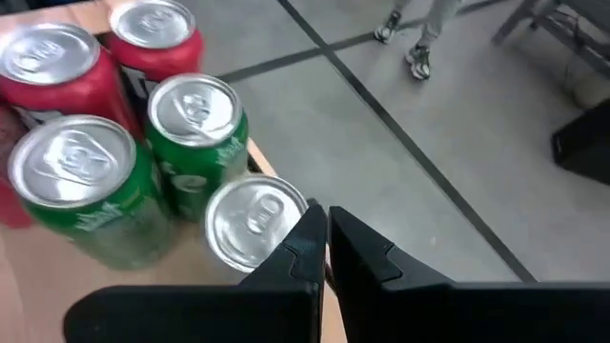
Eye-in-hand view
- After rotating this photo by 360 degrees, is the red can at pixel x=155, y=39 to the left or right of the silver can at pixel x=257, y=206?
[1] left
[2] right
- [1]
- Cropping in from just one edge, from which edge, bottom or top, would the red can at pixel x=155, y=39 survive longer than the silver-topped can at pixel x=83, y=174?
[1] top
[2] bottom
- [2]
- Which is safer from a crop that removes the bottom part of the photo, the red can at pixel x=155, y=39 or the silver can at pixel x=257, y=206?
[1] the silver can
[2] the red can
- [2]
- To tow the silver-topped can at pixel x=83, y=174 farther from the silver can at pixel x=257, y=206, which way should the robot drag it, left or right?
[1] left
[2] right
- [1]
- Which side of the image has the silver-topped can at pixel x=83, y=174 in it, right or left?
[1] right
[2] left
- [2]
